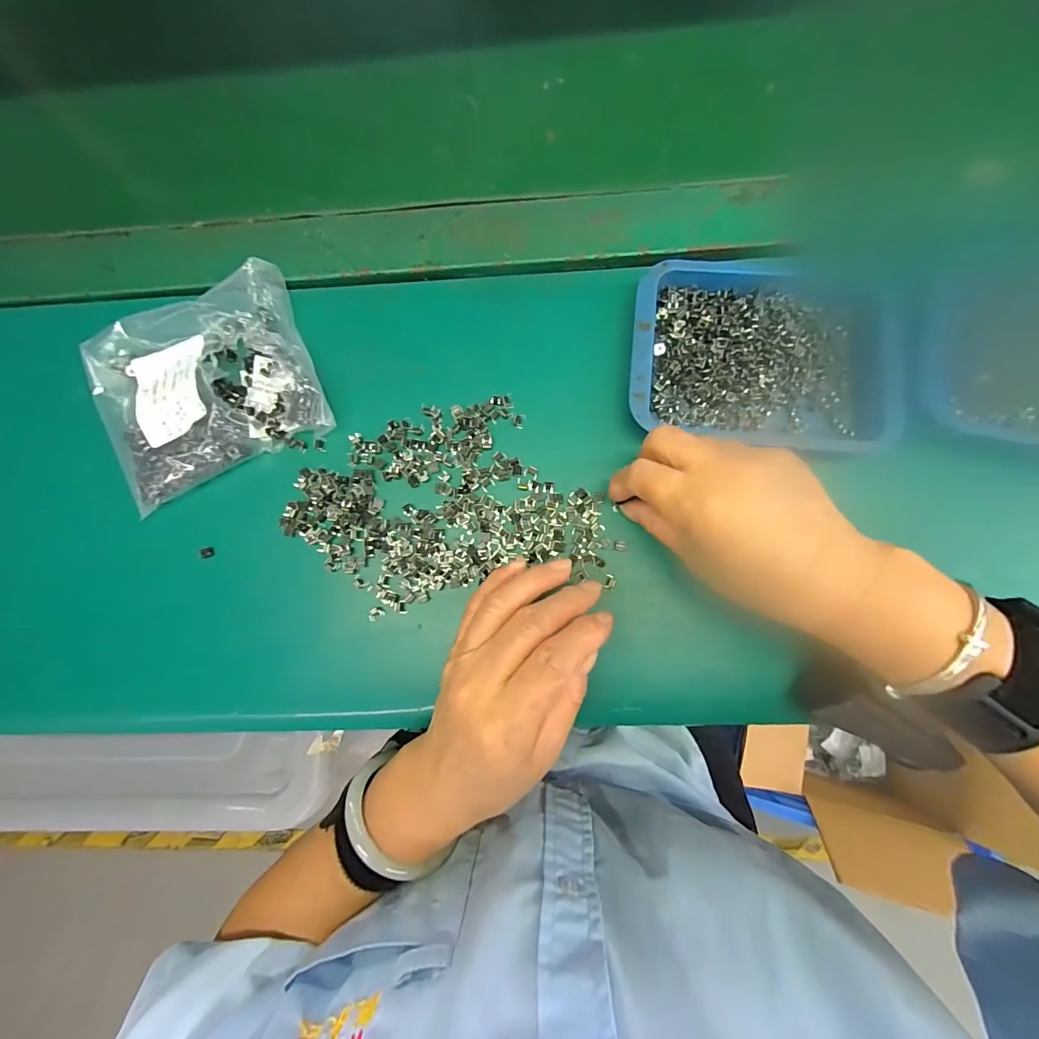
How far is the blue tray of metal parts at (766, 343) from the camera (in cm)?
27.7
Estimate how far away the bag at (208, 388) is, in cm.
28.7
